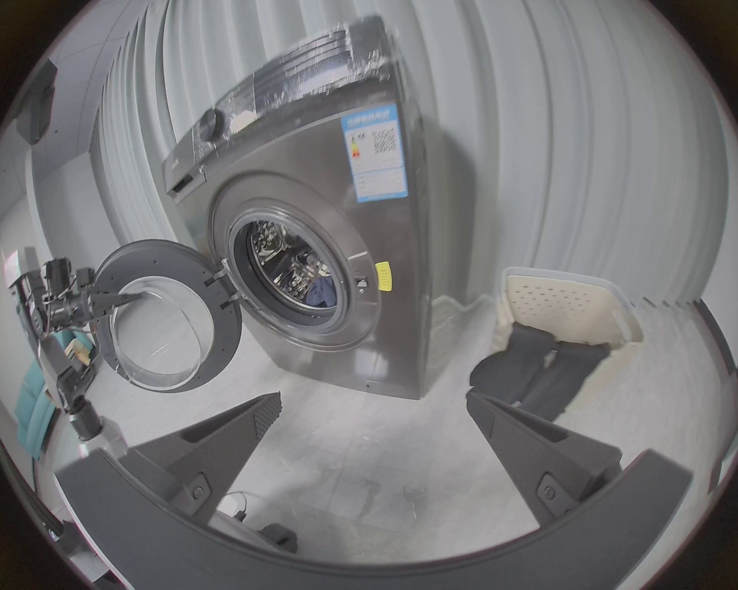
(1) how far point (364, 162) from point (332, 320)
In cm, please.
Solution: I'd say 33.0cm.
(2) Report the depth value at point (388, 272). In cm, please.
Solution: About 31.5cm from the camera.
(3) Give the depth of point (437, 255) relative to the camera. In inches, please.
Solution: Roughly 31.7in from the viewpoint.
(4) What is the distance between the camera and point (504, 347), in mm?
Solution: 369mm from the camera.
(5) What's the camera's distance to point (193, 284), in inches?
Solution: That's 15.8in.
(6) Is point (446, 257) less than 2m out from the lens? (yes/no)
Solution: Yes.
